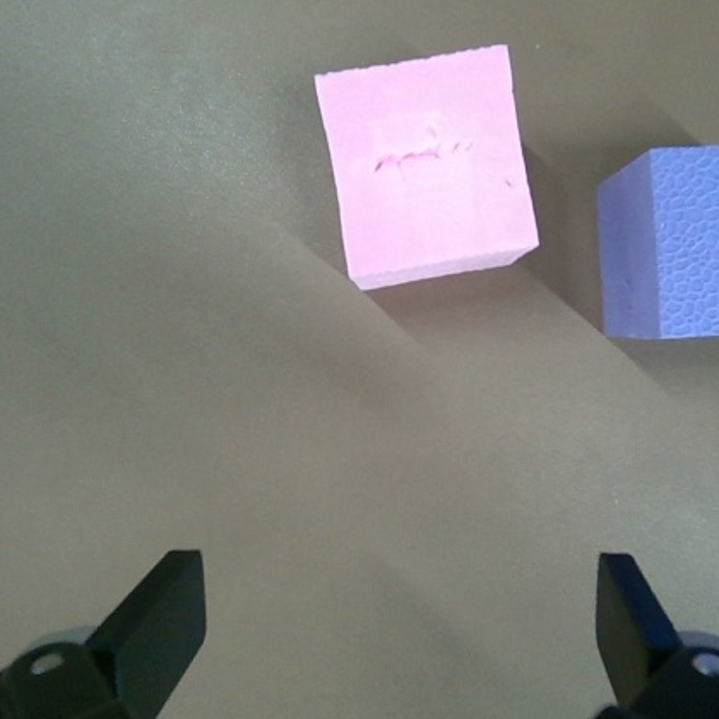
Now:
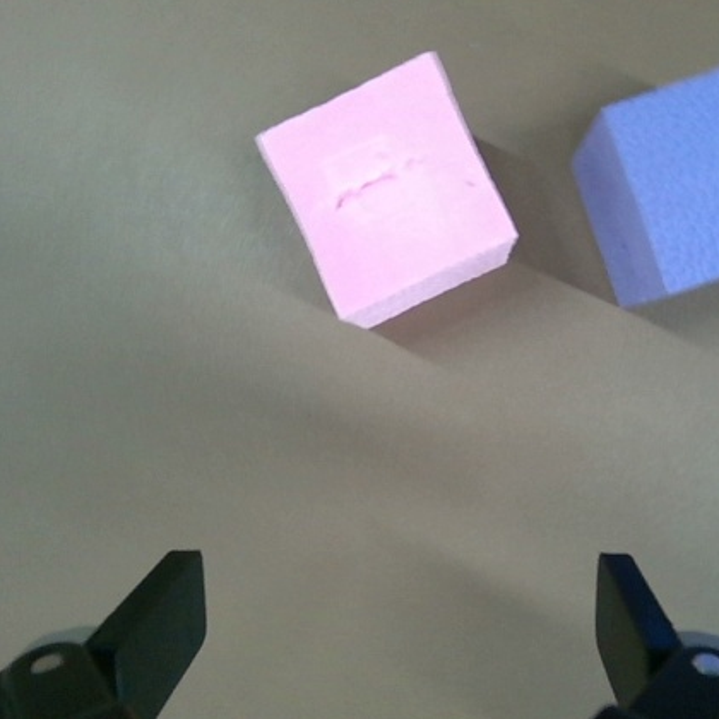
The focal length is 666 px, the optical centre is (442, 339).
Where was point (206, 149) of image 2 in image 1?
[249, 69]
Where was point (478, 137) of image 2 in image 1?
[522, 139]
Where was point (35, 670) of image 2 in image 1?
on the gripper
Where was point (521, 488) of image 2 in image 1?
[467, 479]
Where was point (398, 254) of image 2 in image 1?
[421, 231]
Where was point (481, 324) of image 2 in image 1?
[472, 315]
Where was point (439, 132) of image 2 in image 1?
[492, 126]
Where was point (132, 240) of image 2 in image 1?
[150, 138]
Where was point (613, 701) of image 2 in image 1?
on the gripper
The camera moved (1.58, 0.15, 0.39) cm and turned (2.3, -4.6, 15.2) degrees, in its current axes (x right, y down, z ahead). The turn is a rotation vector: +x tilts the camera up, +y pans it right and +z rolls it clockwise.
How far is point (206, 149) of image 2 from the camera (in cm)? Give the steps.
Same point in image 1: (249, 69)
Lens distortion: small
Corrected for the turn = (249, 69) rotated by (-2.3, 4.6, -15.2) degrees = (250, 156)
Shift in x = 250 - 206 = 44 px
Pixels from centre = 250 - 442 = -192 px
Depth = (focal length × move right - pixels from centre × move ahead) / shift = (666 × 1.58 - (-192) × 0.39) / 44 = (1052.28 - (-74.88)) / 44 = 1127.16 / 44 = 25.6 cm
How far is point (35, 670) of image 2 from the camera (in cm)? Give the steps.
Same point in image 1: it moves with the camera, so can't triangulate
Depth ≈ 10.2 cm
